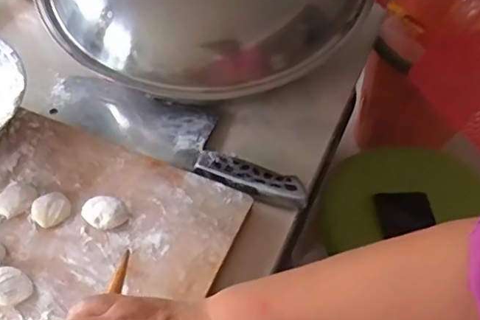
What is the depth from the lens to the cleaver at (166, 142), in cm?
56.0
